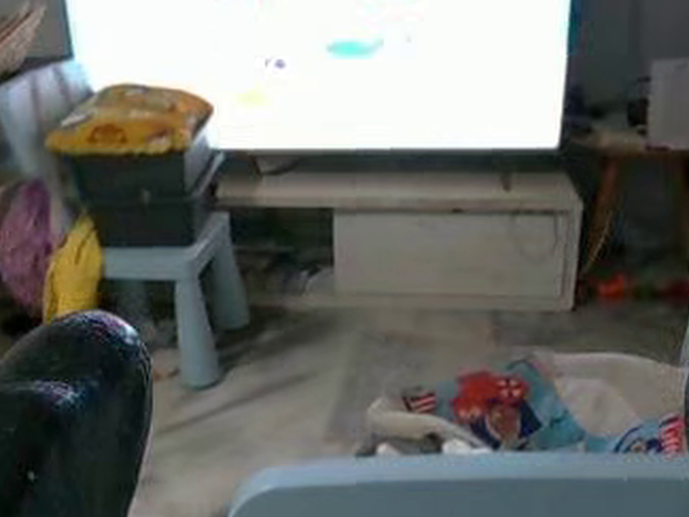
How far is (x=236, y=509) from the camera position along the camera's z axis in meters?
0.481

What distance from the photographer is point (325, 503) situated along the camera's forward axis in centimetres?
47.4

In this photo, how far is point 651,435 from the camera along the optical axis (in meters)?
1.179

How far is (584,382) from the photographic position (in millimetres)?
1349

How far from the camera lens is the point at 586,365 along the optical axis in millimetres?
1358

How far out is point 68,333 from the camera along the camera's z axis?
0.309 feet

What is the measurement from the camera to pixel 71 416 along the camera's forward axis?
75 millimetres

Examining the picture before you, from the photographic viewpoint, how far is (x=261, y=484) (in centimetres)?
48.4

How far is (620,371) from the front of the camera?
1293 millimetres
